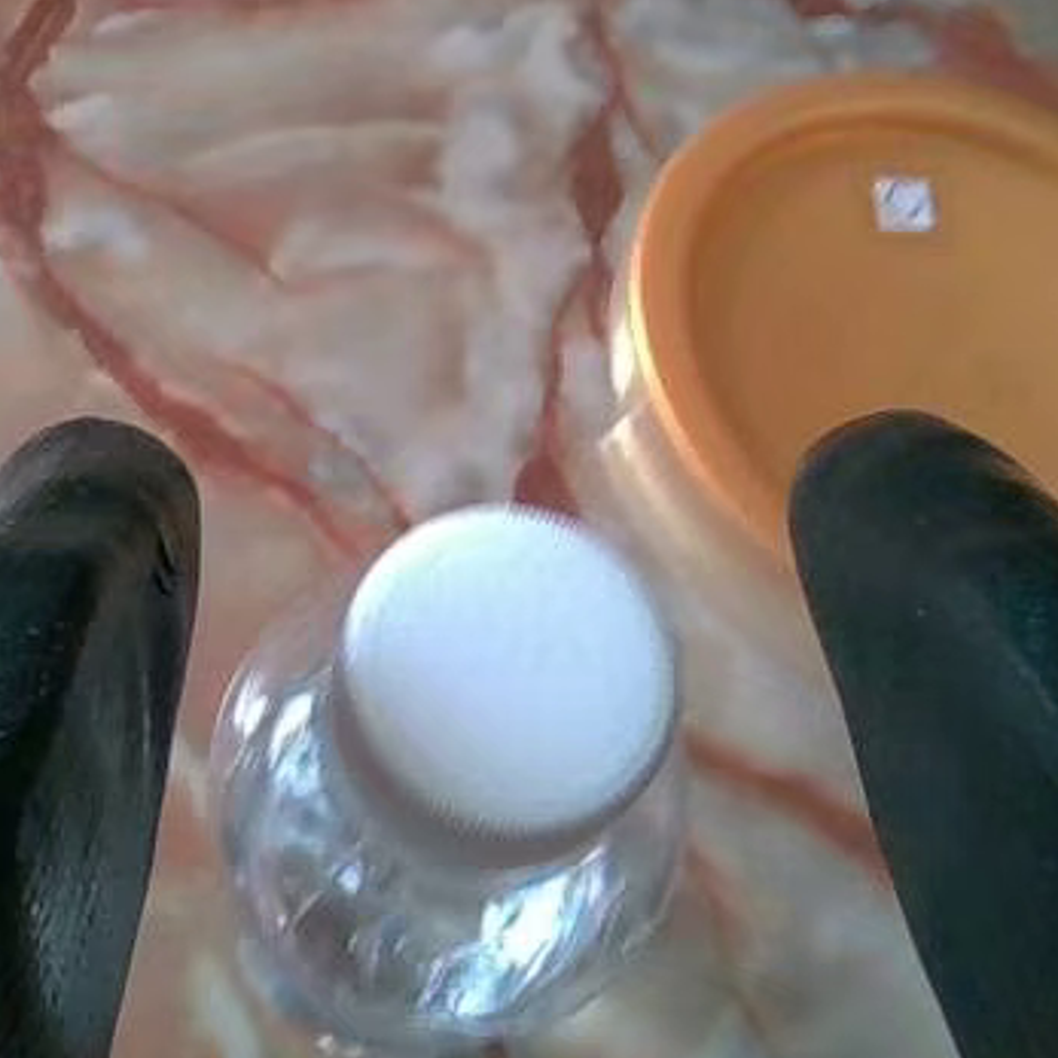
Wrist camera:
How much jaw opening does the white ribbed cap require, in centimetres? To fit around the white ribbed cap, the fingers should spread 2.8 cm.
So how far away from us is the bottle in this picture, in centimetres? The distance between the lens and the bottle is 10.3 cm.
